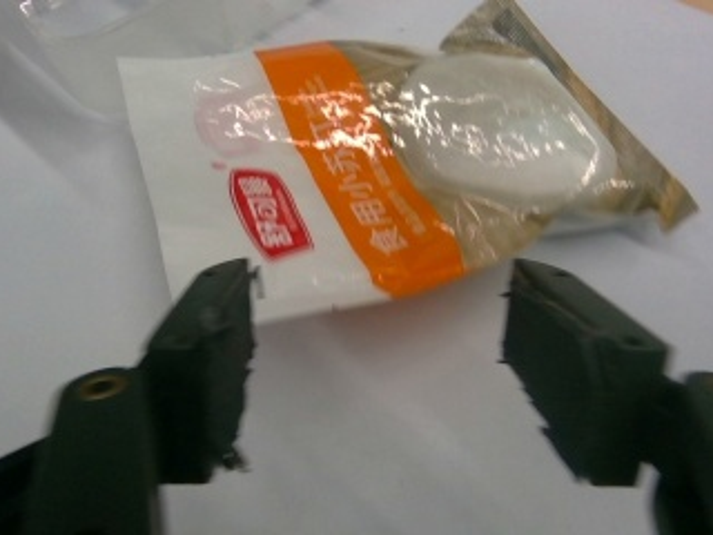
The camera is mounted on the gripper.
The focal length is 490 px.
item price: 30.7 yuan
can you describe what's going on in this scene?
a shiny packet with white, orange and brownish-gold parts and chinese writing lies on a pale surface. two dark gripper jaws reach in from the bottom corners, open and empty. something clear and plastic-looking sits in the top left.

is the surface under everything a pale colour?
yes, it's a whitish surface.

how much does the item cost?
30.7 yuan

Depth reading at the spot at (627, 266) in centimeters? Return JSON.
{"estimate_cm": 20.0}

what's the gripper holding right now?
nothing, its jaws are open

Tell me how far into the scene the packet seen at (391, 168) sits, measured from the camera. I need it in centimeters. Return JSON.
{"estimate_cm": 18.7}

